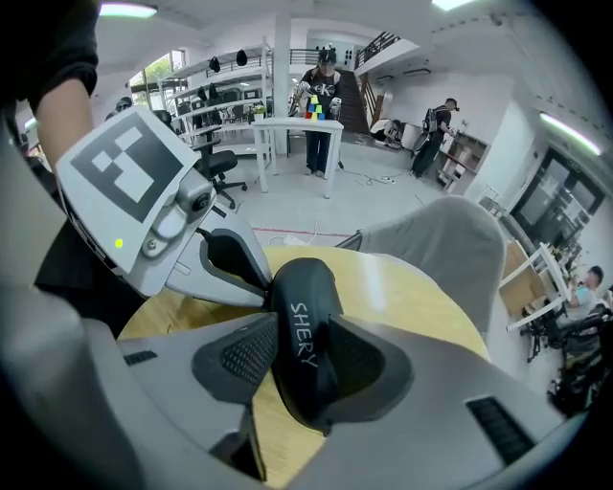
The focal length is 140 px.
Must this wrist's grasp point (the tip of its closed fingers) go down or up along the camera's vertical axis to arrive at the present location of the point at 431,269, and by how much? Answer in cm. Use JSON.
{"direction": "down", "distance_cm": 3.5}

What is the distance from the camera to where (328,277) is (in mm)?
135

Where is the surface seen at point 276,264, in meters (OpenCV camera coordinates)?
(-0.040, 0.029, 0.196)

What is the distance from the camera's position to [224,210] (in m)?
0.132

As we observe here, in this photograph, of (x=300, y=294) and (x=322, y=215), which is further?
(x=322, y=215)

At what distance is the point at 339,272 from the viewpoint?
0.637ft

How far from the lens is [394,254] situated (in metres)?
0.455

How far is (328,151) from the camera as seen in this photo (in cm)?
169.2

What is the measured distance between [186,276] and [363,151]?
11.269 feet

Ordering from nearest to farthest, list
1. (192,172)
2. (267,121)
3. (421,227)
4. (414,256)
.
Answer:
(192,172), (421,227), (414,256), (267,121)

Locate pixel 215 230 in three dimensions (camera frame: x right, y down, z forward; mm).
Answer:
(-83, -12, 121)

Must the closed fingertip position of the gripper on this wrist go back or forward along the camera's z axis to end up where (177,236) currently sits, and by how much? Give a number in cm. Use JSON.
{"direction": "back", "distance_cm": 2.2}

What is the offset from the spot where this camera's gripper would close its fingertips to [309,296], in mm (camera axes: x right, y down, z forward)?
(11, -10, 7)

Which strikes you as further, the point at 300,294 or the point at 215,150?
the point at 215,150

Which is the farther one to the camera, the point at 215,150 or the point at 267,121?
the point at 215,150

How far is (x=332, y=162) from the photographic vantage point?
4.352 feet

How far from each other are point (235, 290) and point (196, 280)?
3.5 centimetres

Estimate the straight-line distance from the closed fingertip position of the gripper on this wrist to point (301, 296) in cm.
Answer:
1.3

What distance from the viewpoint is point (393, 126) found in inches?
107.59

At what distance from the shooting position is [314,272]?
133 mm

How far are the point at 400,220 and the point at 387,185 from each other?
2.131 meters

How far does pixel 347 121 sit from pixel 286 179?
376.6 cm

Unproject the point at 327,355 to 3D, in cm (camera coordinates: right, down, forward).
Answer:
(1.8, 9.3, 10.1)

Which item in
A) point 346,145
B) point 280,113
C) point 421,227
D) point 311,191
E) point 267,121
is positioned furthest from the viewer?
point 346,145

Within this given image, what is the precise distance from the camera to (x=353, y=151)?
261.4cm

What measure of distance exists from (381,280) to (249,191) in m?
1.781

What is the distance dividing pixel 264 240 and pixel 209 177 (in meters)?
0.771
